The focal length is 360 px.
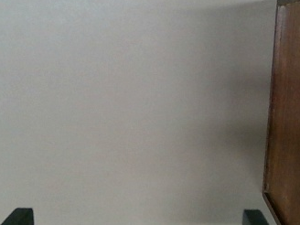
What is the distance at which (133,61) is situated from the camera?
1.998ft

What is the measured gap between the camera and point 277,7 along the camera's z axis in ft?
1.862

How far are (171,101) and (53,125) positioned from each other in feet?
0.714

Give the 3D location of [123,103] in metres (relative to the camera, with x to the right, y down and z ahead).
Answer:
(-0.045, -0.016, 0.627)

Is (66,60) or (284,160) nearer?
(284,160)

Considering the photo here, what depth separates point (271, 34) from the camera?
22.84 inches

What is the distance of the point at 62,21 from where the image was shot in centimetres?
60.3

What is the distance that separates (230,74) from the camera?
60.1 centimetres

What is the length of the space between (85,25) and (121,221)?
1.204ft

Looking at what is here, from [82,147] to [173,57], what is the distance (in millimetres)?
231

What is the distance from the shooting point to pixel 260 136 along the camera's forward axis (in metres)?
0.620

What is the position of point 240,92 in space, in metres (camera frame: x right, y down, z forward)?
(0.157, -0.036, 0.606)

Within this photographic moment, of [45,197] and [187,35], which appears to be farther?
[45,197]

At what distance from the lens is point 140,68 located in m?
0.610

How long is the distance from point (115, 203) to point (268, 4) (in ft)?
1.460

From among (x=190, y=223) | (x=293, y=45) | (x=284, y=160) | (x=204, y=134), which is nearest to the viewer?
(x=293, y=45)

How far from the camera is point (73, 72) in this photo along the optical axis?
621mm

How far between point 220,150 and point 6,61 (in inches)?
16.12

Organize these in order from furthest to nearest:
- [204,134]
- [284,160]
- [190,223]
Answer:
[190,223] > [204,134] > [284,160]

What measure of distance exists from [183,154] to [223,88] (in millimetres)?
136

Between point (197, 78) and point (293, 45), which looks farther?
point (197, 78)

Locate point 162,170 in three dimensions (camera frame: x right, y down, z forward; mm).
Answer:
(23, 105, 649)

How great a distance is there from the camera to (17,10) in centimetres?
60.4
